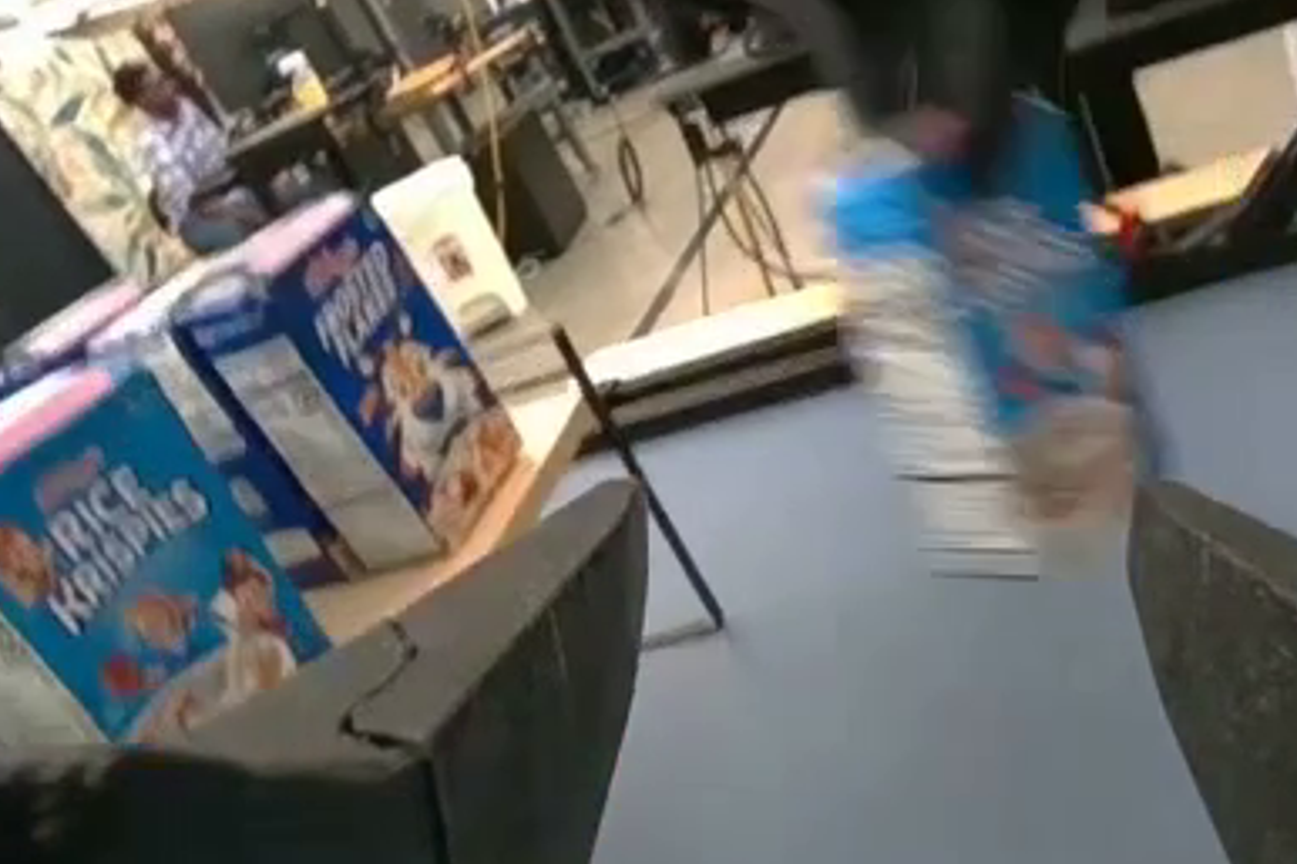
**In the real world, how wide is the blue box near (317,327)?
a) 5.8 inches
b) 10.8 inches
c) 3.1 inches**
c) 3.1 inches

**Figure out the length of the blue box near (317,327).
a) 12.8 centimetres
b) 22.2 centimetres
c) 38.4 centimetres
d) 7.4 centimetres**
a) 12.8 centimetres

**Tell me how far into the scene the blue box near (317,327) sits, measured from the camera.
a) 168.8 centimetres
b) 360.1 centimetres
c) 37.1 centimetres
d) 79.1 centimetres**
c) 37.1 centimetres

